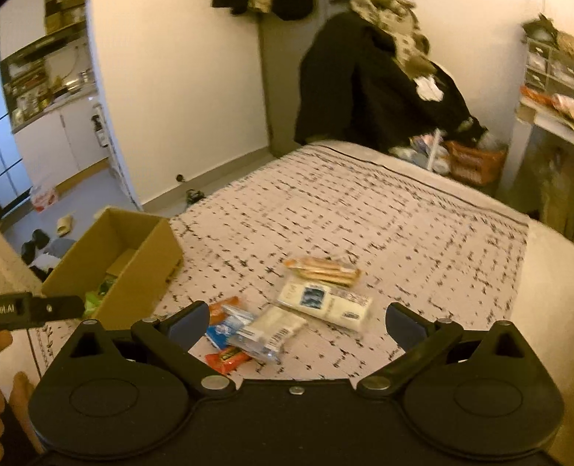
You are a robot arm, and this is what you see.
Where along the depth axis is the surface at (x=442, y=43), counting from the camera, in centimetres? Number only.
64.7
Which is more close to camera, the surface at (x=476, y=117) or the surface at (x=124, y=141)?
surface at (x=476, y=117)
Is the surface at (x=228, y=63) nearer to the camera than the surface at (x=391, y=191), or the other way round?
surface at (x=391, y=191)
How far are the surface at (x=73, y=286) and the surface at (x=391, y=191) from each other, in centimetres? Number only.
60.7
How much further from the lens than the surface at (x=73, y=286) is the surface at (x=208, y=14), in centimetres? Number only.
72.4
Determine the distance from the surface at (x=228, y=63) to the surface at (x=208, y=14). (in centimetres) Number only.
32.6
